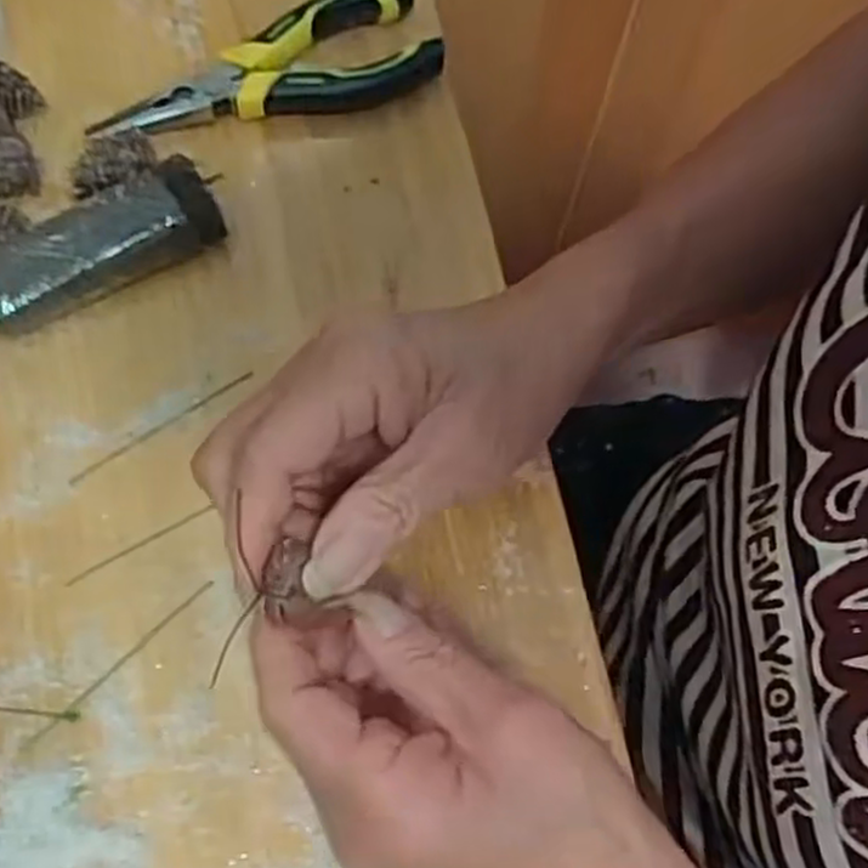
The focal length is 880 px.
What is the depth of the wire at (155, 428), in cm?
36.6
